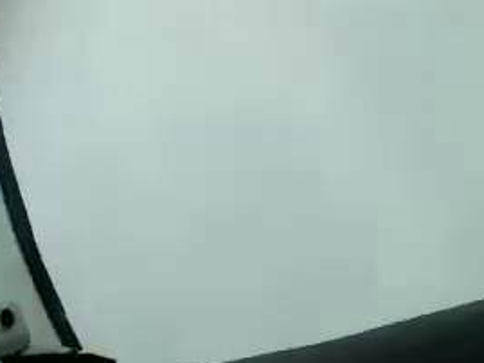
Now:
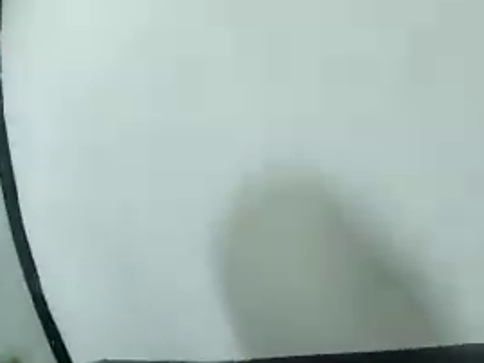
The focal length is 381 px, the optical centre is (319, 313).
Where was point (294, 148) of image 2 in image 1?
[419, 170]
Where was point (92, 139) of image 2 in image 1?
[172, 158]
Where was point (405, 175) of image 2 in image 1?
out of view
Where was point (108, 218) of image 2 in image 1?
[195, 231]
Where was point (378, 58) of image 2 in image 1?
[478, 116]
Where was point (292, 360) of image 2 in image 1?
[418, 318]
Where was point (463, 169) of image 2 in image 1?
out of view
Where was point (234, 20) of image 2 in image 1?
[360, 71]
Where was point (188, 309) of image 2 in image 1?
[301, 301]
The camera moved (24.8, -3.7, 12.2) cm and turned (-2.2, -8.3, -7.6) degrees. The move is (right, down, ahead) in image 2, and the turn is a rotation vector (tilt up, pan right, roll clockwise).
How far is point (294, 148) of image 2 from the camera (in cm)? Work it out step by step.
Same point in image 1: (419, 170)
Lens distortion: too large to triangulate
Depth by eye ≈ 31.9 cm
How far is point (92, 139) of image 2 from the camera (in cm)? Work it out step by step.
Same point in image 1: (172, 158)
Lens distortion: too large to triangulate
Depth by eye ≈ 51.3 cm
